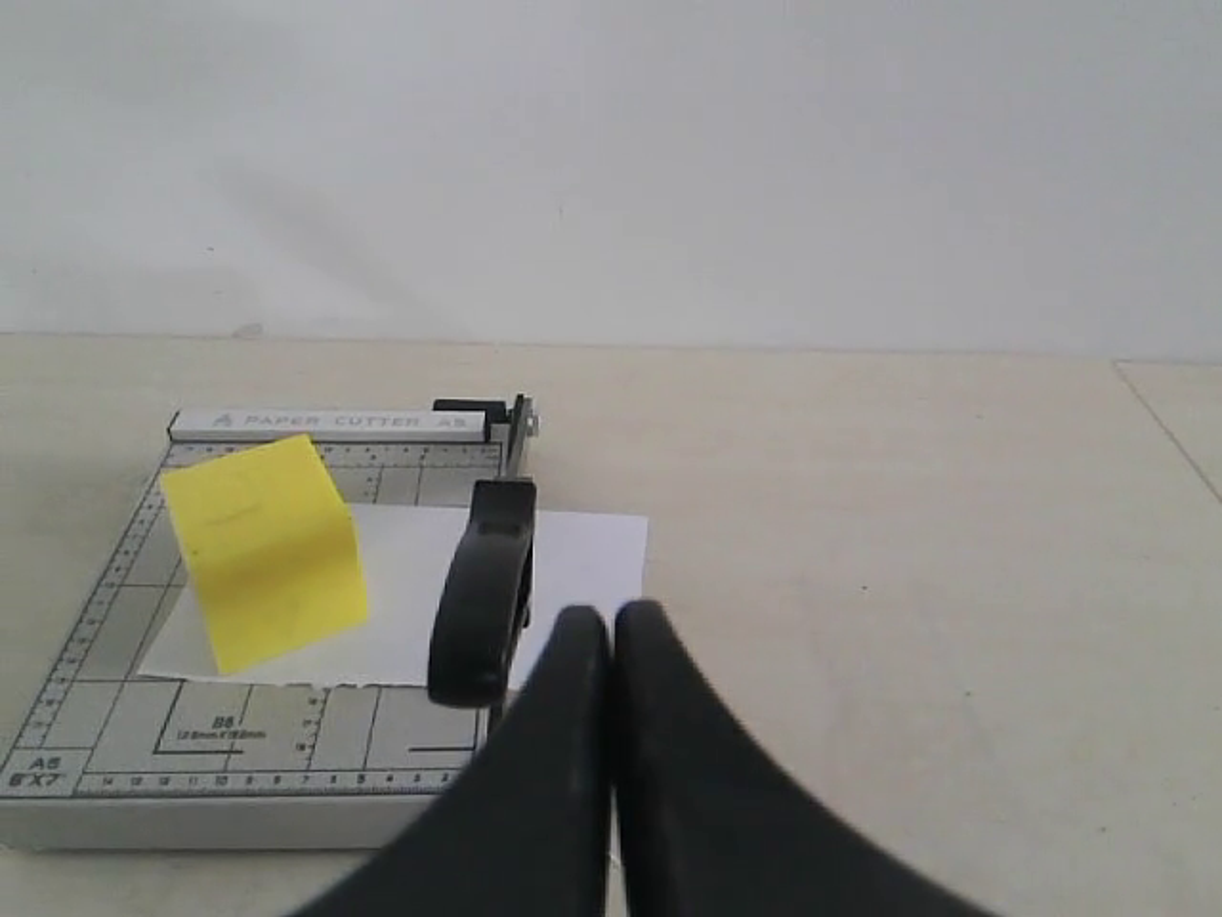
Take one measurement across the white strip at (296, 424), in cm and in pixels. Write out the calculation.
Physical span ~ 16.6 cm
Edge pixels: (172, 424), (484, 426)
Apparent span = sqrt((484 - 172)**2 + (426 - 424)**2) = 312 px
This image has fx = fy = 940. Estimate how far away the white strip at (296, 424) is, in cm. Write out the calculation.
Distance from the camera = focal length * physical span / apparent span = 940 * 16.6 / 312 = 50.0 cm
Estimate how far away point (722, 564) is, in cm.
49.6
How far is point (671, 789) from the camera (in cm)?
7.6
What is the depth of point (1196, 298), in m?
0.650
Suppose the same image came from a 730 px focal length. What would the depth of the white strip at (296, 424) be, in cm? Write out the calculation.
Distance from the camera = focal length * physical span / apparent span = 730 * 16.6 / 312 = 38.8 cm
